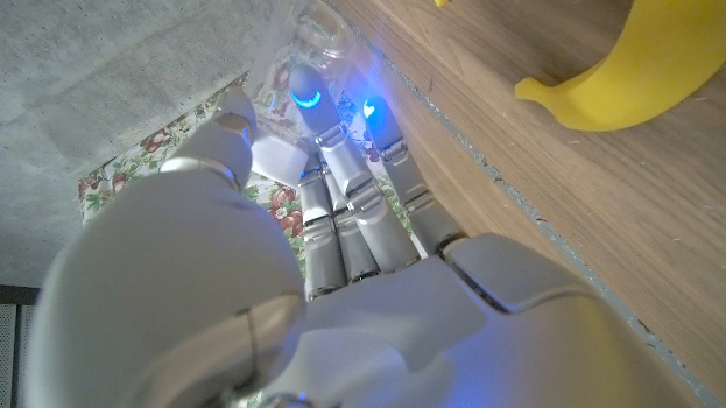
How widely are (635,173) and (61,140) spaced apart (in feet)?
4.356

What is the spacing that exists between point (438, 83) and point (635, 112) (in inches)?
8.41

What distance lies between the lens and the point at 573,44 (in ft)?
0.553

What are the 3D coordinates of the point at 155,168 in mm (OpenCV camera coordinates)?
(-649, -102, 807)

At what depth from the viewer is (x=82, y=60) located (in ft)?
2.409

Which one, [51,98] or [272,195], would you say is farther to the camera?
[51,98]

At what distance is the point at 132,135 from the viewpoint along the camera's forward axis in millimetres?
901

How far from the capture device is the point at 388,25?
359mm

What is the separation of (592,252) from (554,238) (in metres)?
0.038

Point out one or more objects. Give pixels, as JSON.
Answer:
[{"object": "see-through bottle", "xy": [321, 33]}]

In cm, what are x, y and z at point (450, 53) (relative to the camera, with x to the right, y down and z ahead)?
(9.0, -14.3, 27.5)

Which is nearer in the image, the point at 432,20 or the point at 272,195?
the point at 432,20

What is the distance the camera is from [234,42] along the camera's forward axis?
886 millimetres

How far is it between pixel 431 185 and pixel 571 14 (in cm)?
36.4

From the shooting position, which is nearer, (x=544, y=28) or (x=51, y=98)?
(x=544, y=28)

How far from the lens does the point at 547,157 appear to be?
230 mm

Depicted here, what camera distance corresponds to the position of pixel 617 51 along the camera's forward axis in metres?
0.126

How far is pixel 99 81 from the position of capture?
780mm
